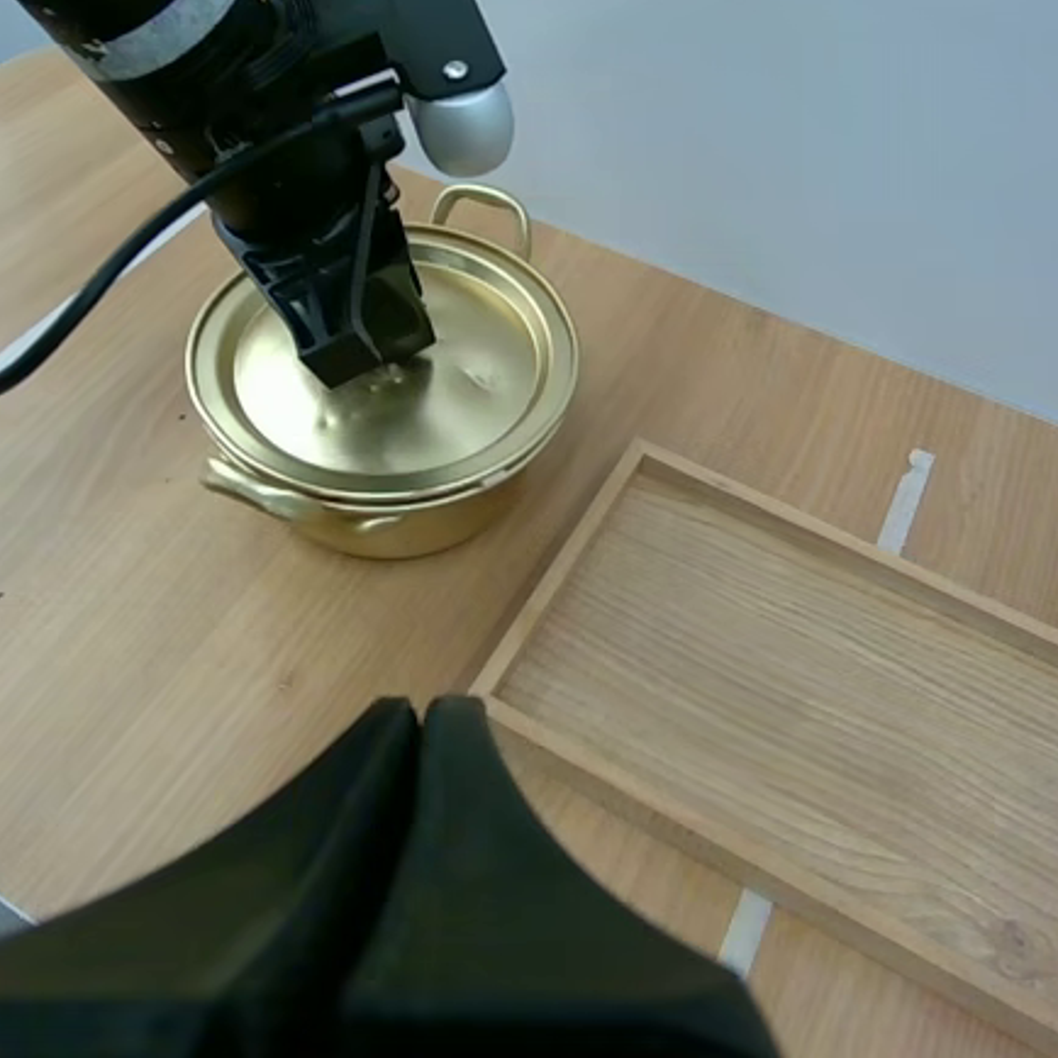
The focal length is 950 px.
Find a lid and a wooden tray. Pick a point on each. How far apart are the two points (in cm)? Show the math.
Lid: pixel (442, 422), depth ≈ 39.3 cm
Wooden tray: pixel (912, 764), depth ≈ 38.0 cm
Offset in the image plane ≈ 23.6 cm
Depth offset = 39.3 - 38.0 = 1.3 cm
Distance = √(offset in the image plane² + depth offset²) = √(23.6² + 1.3²) = 23.6 cm
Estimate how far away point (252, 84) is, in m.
0.278
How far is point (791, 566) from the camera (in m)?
0.434
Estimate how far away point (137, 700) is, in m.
0.387
